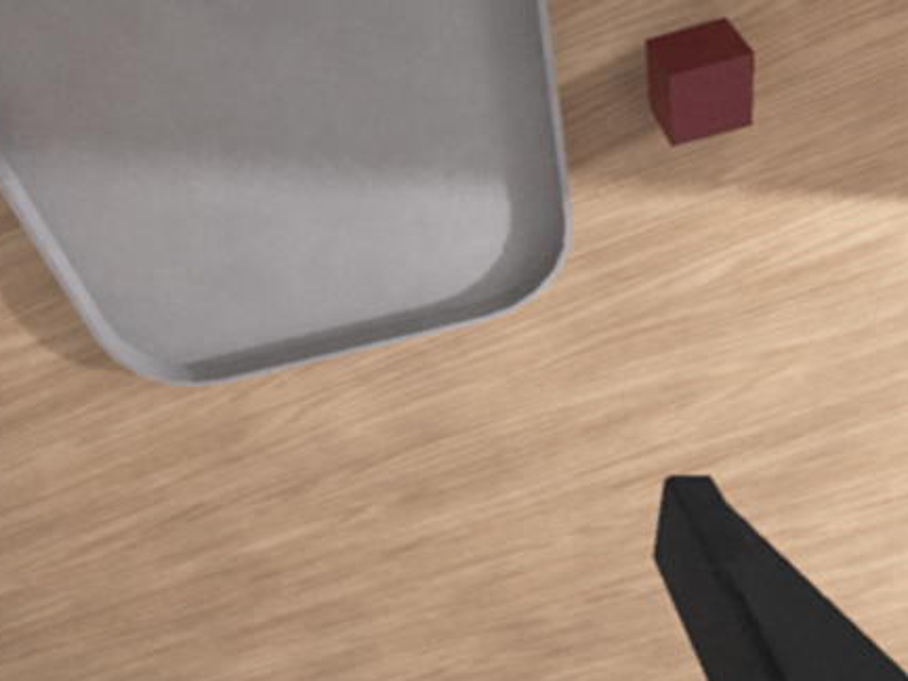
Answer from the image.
the tray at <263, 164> approach depth from the gripper tips ... 0.28m.
measured fingertip distance to the block ... 0.28m.
the tray offset left or right of the jaws ... Left 0.03m.
point <24, 93> lateral offset from the jaws ... Left 0.12m.
point <589, 476> side relative to gripper (left/right) ... Right.
side offset from the gripper to point <171, 59> ... Left 0.06m.
point <589, 476> offset from the jaw tips along pointing direction ... 0.36m.
